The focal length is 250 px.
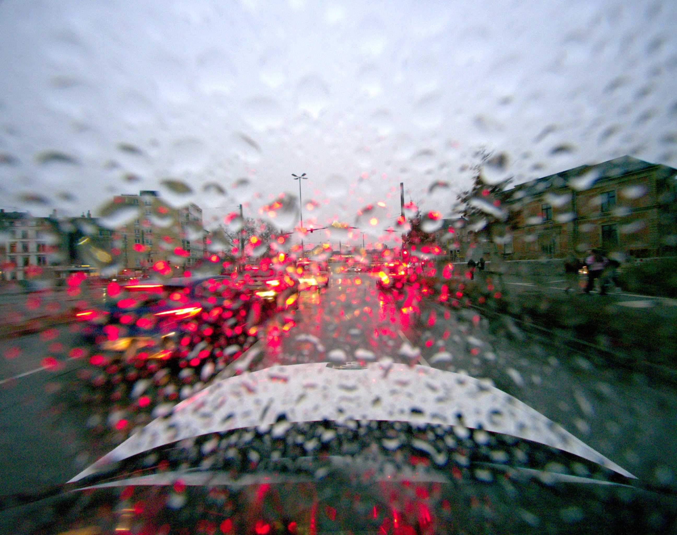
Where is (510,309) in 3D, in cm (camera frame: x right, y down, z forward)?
(476, 121, 721)

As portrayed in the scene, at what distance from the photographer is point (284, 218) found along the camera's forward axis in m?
28.0

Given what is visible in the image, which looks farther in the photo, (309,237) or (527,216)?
(527,216)

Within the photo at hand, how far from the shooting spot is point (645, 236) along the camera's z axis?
13.0ft

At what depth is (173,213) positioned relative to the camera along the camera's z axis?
7124 cm

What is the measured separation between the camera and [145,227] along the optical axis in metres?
70.0

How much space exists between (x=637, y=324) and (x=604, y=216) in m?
1.80

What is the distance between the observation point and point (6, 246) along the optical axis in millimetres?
63419

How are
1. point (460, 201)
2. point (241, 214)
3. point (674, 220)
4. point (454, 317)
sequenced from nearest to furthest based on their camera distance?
1. point (674, 220)
2. point (454, 317)
3. point (460, 201)
4. point (241, 214)

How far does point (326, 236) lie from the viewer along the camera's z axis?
28.9 m

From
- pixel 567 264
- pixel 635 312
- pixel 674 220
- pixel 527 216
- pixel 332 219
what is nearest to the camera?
pixel 674 220

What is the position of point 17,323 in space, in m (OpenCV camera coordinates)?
(-10.06, 1.74, 7.82)

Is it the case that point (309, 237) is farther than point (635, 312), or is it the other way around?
point (309, 237)

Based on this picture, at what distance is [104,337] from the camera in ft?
11.1

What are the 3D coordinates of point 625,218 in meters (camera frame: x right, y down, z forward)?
(4.55, -0.76, 4.07)

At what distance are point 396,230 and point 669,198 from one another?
989 inches

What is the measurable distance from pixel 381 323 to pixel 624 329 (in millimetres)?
13270

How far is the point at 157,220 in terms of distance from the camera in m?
70.4

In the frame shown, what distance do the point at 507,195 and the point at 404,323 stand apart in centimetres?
2187

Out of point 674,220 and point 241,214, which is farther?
point 241,214

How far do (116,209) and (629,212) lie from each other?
305 ft

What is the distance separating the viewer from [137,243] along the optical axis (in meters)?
69.5

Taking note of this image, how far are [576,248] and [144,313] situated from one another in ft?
22.9
